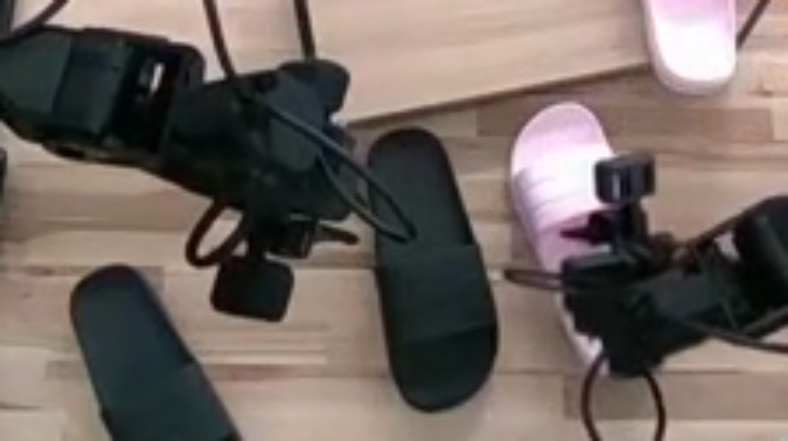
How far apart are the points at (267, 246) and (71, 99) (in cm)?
19.5
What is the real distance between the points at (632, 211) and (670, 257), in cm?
5.8
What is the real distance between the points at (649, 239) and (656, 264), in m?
0.038
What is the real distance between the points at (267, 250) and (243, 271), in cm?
2.9
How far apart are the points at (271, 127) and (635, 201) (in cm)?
36.0
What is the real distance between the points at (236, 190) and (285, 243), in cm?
6.4
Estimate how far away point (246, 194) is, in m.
0.734
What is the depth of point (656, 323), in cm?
75.7
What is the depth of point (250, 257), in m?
0.758
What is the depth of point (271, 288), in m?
0.747
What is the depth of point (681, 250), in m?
0.854
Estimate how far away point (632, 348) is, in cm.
77.8
